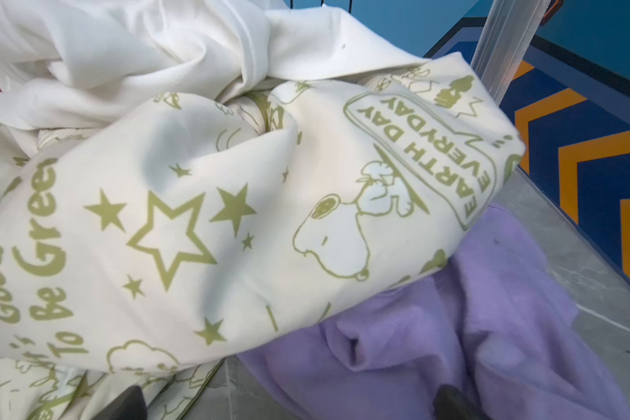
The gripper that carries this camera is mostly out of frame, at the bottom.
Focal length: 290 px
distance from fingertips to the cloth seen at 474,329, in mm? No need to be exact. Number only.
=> 96
